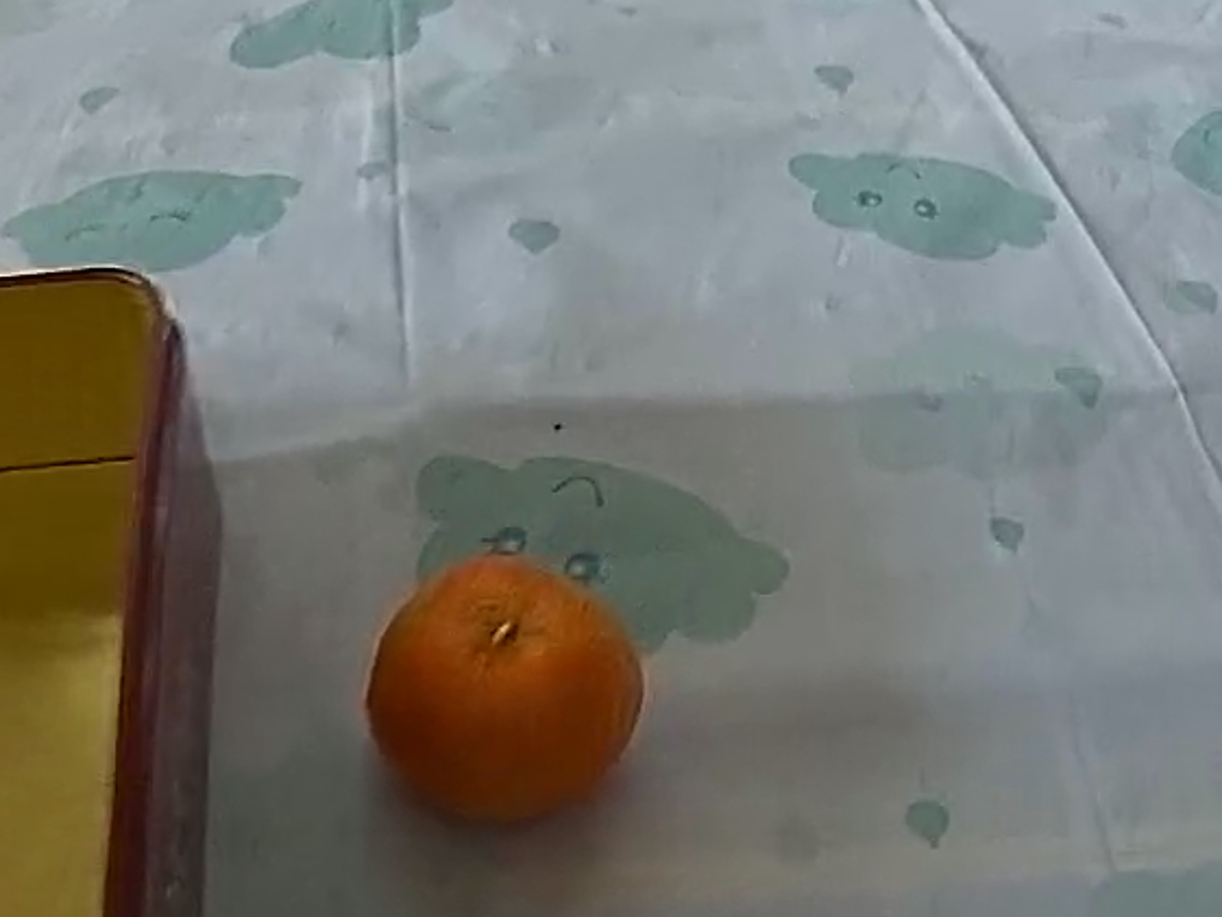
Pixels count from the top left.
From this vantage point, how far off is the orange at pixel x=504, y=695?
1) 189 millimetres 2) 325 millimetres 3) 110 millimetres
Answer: 1)
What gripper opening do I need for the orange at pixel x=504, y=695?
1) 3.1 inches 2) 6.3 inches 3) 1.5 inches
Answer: 3)
